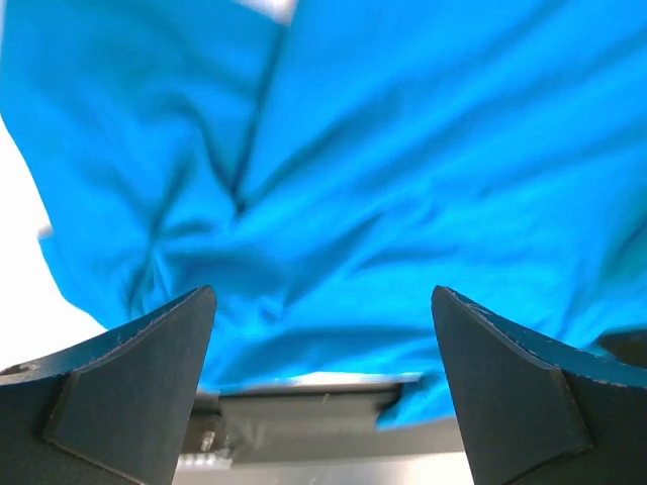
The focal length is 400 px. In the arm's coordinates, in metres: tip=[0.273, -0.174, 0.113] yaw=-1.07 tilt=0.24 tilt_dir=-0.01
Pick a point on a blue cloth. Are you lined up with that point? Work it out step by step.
Blue cloth: at (369, 154)
Where the gripper would land: (303, 171)
Offset right in the image ≈ 0.037 m
Offset up in the image ≈ 0.009 m
Image right, in the arm's axes = (cos(yaw), sin(yaw)) = (cos(-1.07), sin(-1.07)) = (0.480, -0.877)
Image up, in the arm's axes = (-sin(yaw), cos(yaw)) = (0.877, 0.480)
Move = offset right · image right + offset up · image up = 0.037 · (0.480, -0.877) + 0.009 · (0.877, 0.480) = (0.026, -0.028) m
Goal = tip + move = (0.273, -0.174) + (0.026, -0.028) = (0.299, -0.202) m
Distance to move = √(0.026² + (-0.028)²) = 0.038 m
Lined up (within 0.02 m)? 0.038 ≥ 0.02, so no
